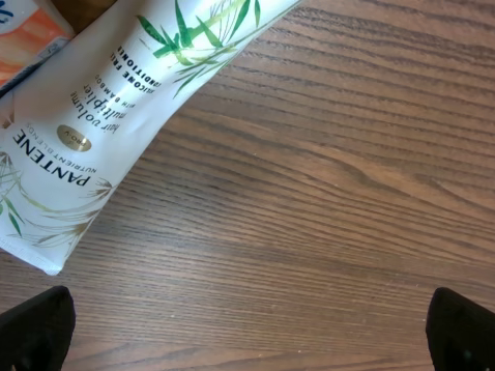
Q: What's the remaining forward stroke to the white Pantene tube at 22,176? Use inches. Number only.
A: 1.9
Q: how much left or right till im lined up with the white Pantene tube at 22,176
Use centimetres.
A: 8.7 left
